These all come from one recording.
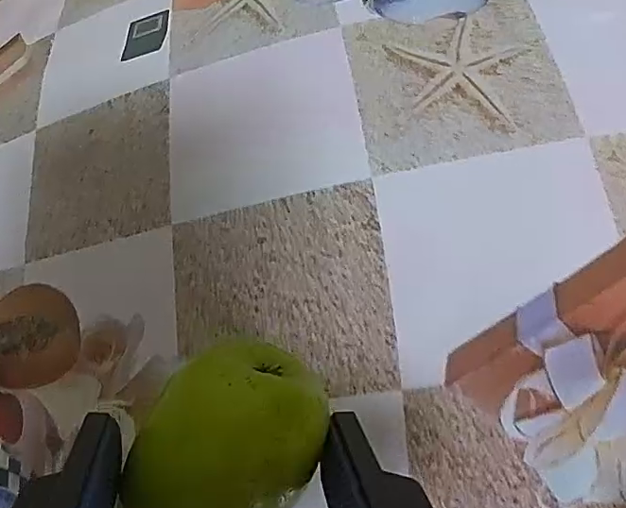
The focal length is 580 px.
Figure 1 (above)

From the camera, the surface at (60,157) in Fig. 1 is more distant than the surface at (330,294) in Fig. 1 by 5.0 centimeters.
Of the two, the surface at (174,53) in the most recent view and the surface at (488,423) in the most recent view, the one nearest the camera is the surface at (488,423) in the most recent view.
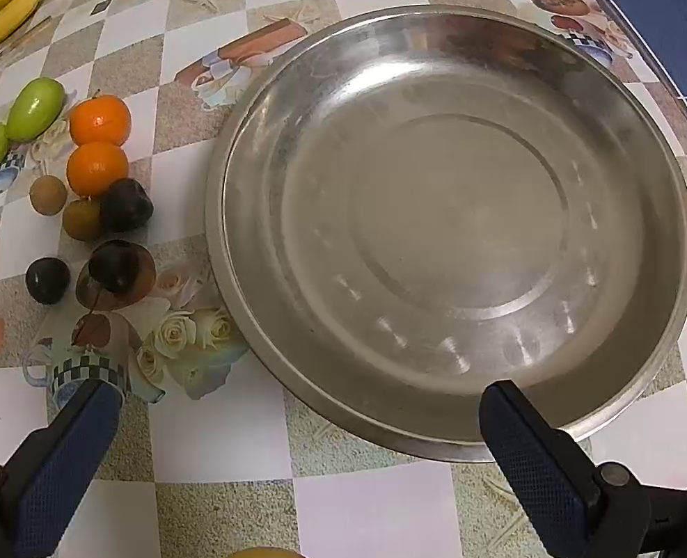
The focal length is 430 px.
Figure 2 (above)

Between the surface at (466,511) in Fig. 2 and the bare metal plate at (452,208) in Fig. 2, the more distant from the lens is the bare metal plate at (452,208) in Fig. 2.
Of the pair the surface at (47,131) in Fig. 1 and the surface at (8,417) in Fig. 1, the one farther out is the surface at (47,131) in Fig. 1.
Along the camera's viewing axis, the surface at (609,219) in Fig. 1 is 14.4 centimeters out.
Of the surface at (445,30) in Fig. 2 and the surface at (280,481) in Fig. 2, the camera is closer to the surface at (280,481) in Fig. 2.
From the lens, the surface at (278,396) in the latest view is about 17.7 centimeters away.
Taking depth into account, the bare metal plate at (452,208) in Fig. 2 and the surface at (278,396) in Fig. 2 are 11.8 centimeters apart.
